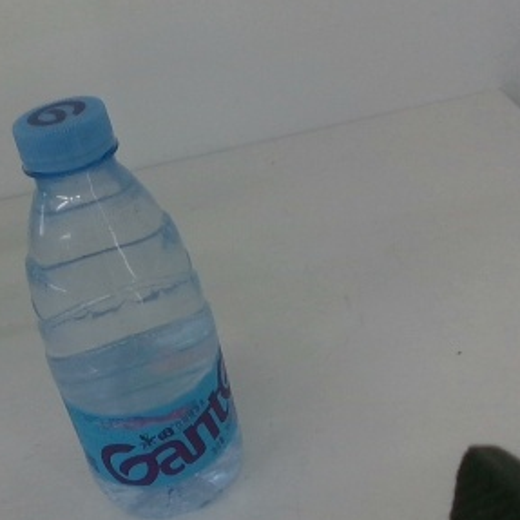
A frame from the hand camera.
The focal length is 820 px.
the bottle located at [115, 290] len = 16 centimetres
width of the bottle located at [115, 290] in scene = 6 centimetres
